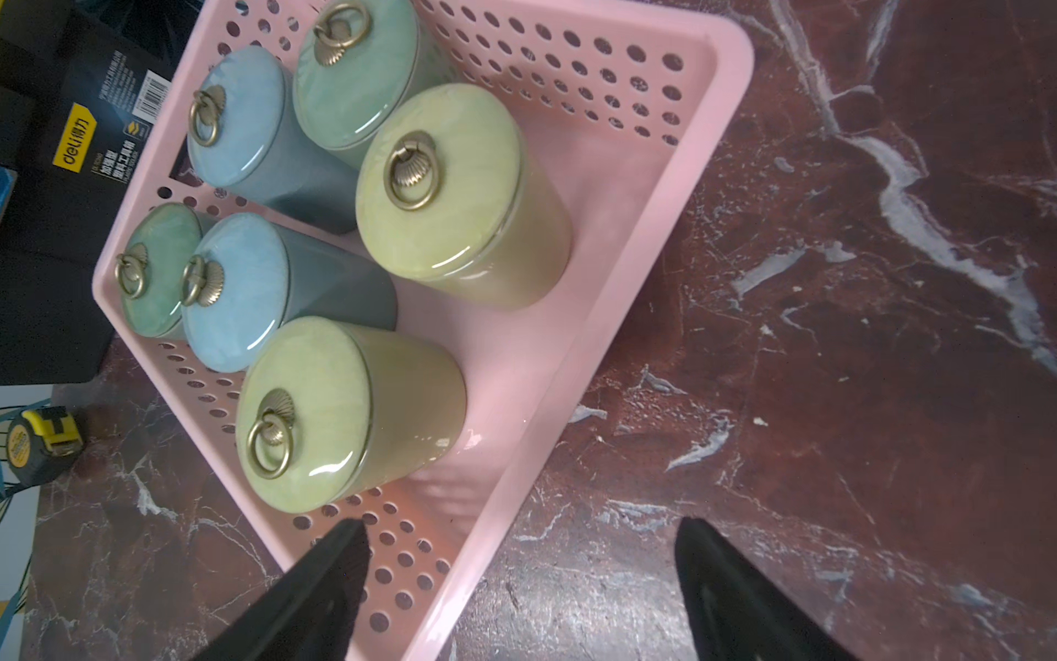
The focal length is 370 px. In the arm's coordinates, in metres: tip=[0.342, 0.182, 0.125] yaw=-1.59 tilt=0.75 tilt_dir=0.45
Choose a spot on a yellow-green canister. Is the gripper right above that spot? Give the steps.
Yellow-green canister: pixel (304, 417)
Where the gripper would land: (601, 469)
Offset right in the picture ≈ -0.105 m
Offset up in the picture ≈ 0.025 m
Picture right, in the arm's axes = (cos(yaw), sin(yaw)) = (cos(-1.59), sin(-1.59)) = (-0.019, -1.000)
Picture up, in the arm's axes = (-sin(yaw), cos(yaw)) = (1.000, -0.019)
Move = offset right · picture right + offset up · picture up = -0.105 · (-0.019, -1.000) + 0.025 · (1.000, -0.019) = (0.027, 0.105) m
Target = tip + move = (0.342, 0.182) + (0.027, 0.105) = (0.369, 0.287) m
Distance to move = √(0.027² + 0.105²) = 0.108 m
Lined up (within 0.02 m)? 0.108 ≥ 0.02, so no
